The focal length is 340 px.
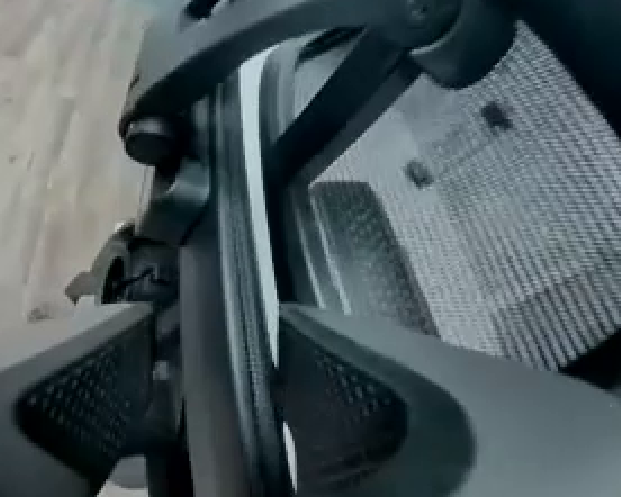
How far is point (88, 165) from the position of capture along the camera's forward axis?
101.6 centimetres

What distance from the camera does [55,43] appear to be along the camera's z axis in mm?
1013

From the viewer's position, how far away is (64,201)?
92.0 centimetres

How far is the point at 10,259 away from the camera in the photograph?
75.5 centimetres

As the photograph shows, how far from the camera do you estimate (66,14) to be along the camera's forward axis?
109.2cm

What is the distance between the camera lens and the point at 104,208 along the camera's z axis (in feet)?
3.353

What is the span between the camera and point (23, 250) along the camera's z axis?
79.1cm

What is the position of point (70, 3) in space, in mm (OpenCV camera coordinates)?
(-1187, -1210, 1127)

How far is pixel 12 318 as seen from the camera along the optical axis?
72.8 centimetres

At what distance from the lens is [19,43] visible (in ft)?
2.911
